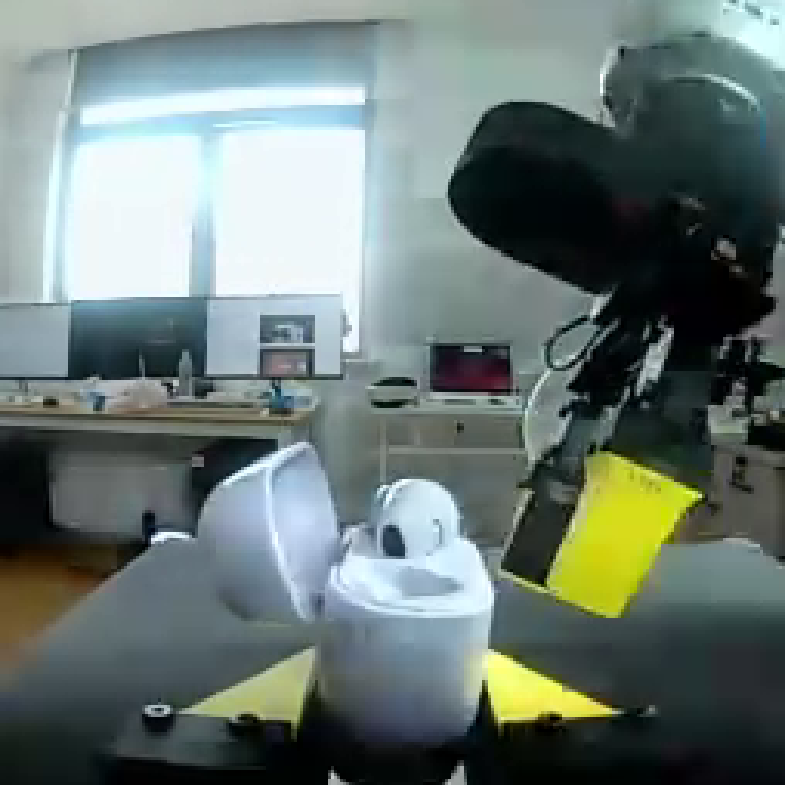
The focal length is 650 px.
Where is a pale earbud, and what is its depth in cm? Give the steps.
Position in the image: (415, 517)
Endpoints: (415, 480), (415, 557)
Apparent span = 557 - 480 = 77 px
Physical span ≈ 1.3 cm
Distance from the camera = focal length × physical span / apparent span = 650 × 1.3 / 77 = 11.0 cm
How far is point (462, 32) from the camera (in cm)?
270.7
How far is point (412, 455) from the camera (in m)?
2.490
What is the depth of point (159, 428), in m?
2.116
